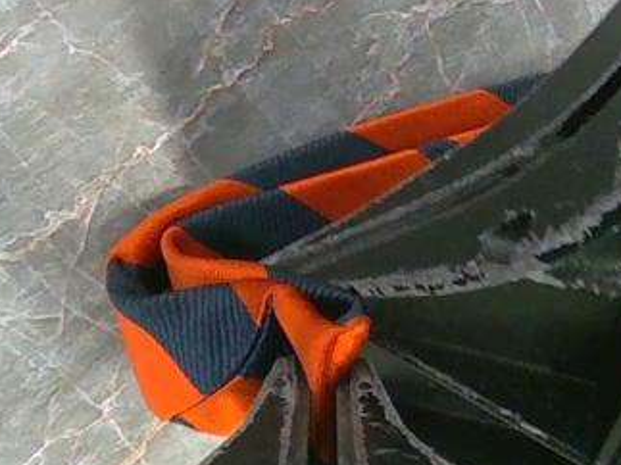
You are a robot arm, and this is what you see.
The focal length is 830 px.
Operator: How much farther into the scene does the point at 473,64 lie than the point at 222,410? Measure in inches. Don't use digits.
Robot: two inches
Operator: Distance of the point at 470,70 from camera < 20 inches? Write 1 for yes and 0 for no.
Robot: 1
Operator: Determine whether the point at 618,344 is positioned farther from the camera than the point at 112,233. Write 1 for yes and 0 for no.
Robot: 0
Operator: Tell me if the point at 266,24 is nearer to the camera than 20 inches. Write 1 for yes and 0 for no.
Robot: 1
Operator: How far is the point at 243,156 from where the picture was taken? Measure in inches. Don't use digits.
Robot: seven inches
